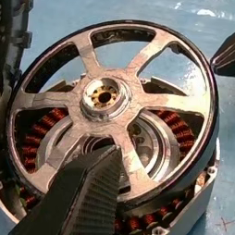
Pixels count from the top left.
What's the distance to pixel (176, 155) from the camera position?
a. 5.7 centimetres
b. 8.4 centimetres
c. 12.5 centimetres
c
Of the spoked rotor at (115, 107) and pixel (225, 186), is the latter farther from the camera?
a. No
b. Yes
b
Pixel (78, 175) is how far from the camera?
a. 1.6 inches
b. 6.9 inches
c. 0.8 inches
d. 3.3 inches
d
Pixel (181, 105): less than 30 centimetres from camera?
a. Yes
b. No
a
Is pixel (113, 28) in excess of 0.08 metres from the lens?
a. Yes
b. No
a
